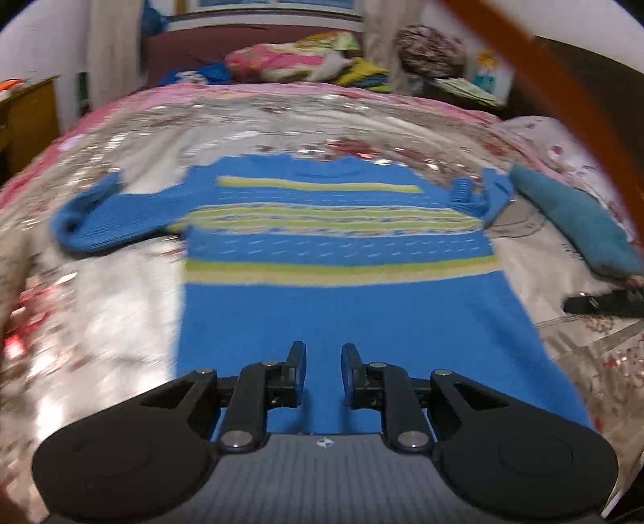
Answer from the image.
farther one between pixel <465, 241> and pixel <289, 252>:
Pixel <465, 241>
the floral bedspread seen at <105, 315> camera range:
211 mm
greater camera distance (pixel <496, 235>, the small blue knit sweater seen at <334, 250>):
Pixel <496, 235>
